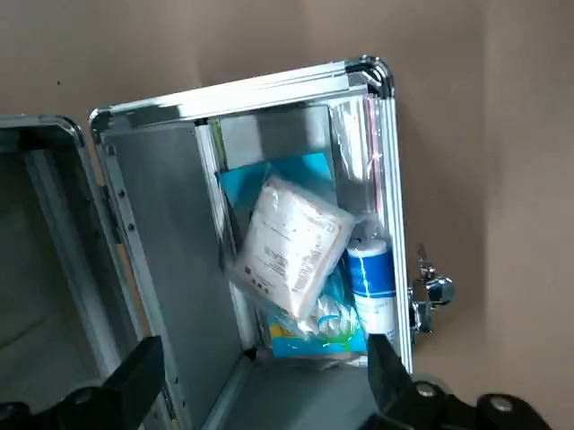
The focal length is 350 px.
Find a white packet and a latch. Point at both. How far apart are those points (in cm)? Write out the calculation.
White packet: pixel (298, 235), depth ≈ 26.3 cm
Latch: pixel (431, 291), depth ≈ 18.9 cm
Offset across the image ≈ 7.6 cm
Depth offset = 26.3 - 18.9 = 7.4 cm
Total distance = sqrt(offset across the image^2 + depth offset^2) = sqrt(7.6^2 + 7.4^2) = 10.6 cm
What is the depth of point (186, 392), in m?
0.252
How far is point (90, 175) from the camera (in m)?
0.198
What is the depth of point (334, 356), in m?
0.321
